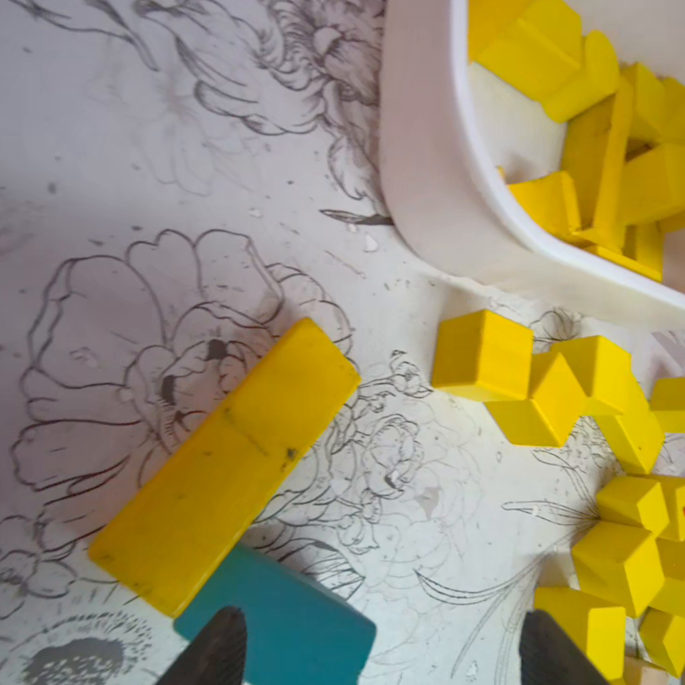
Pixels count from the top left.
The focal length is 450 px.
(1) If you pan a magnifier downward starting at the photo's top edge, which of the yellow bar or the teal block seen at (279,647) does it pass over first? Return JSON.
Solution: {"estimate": "the yellow bar"}
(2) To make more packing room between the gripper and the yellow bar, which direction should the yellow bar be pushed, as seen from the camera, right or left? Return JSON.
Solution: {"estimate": "left"}
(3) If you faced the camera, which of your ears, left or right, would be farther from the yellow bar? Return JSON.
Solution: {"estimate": "left"}
